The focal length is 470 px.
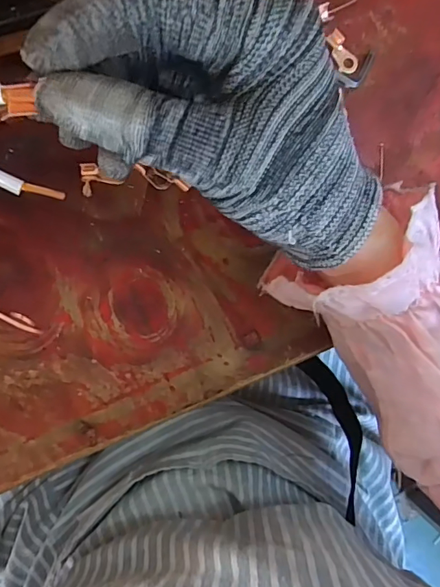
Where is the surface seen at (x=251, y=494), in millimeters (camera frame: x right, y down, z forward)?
(22, 140, 330)

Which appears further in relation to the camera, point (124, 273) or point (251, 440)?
point (251, 440)

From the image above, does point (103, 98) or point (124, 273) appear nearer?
point (103, 98)

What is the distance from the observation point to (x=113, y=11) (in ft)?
0.437

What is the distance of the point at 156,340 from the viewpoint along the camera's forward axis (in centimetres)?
27.5

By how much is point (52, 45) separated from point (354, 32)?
213 millimetres

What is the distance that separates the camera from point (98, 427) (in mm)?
272

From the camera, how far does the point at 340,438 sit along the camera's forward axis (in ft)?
1.429

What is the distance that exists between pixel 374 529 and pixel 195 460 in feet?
0.558

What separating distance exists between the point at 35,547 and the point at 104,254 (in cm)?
24.0

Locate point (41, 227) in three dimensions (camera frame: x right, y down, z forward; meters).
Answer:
(-0.099, -0.037, 0.266)

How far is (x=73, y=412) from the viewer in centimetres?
27.1

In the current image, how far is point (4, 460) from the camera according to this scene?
26.8 cm

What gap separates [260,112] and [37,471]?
0.230 m

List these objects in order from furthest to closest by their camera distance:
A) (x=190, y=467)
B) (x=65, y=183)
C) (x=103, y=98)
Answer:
(x=190, y=467) > (x=65, y=183) > (x=103, y=98)

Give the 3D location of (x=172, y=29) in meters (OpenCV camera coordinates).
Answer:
(-0.014, -0.078, 0.140)

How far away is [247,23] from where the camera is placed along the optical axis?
139 mm

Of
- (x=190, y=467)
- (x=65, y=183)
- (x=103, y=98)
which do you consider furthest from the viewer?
(x=190, y=467)

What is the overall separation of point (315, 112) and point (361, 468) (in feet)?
1.262

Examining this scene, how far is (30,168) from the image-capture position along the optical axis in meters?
0.264

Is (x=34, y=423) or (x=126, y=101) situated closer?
(x=126, y=101)

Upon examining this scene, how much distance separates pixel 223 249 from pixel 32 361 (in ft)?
0.412

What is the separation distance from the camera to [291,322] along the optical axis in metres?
0.280
